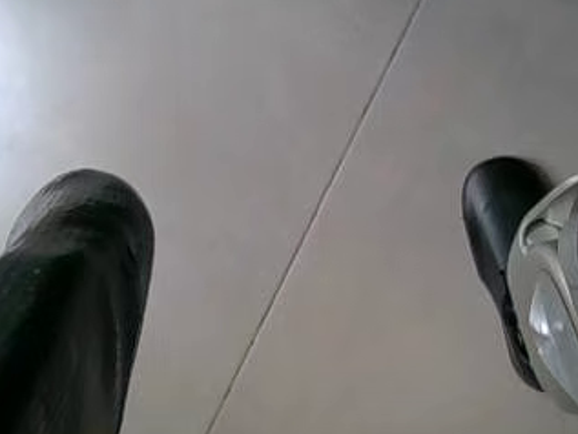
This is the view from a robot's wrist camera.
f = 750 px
[INFO] distance camera to the floor at x=336, y=24: 61.7 cm
[INFO] pixel x=287, y=97 observed depth: 63.3 cm
[INFO] less depth (pixel x=551, y=110 vs pixel x=181, y=416): pixel x=551, y=110
[INFO] viewer distance to pixel x=237, y=159: 64.9 cm
[INFO] pixel x=347, y=349 camera range: 65.4 cm
[INFO] true distance pixel x=551, y=110 to the floor at x=336, y=24: 19.1 cm
[INFO] camera depth of pixel x=223, y=234: 66.2 cm
